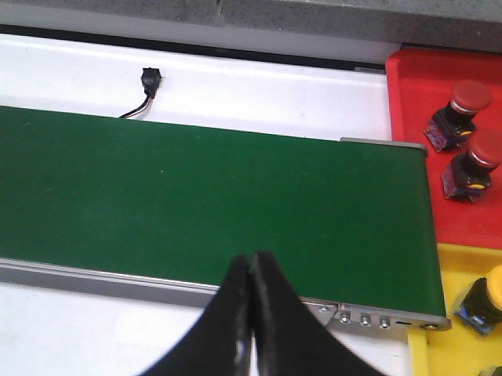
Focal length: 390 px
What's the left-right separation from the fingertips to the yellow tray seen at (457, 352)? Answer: right by 17.0 centimeters
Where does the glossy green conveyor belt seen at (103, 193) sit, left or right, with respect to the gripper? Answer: left
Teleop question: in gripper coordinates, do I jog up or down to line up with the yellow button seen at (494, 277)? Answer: down
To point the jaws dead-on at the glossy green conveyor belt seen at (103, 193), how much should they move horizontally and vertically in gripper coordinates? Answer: left by 12.6 centimeters, down by 5.5 centimeters
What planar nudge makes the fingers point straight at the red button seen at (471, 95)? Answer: right by 20.8 centimeters, up by 1.5 centimeters
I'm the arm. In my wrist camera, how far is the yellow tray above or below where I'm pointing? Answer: down by 17.8 centimeters
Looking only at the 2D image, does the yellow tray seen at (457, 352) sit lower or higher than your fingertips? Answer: lower
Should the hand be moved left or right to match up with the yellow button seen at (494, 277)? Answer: right
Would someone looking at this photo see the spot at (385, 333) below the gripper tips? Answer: yes
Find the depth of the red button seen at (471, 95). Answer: 37.3 centimeters
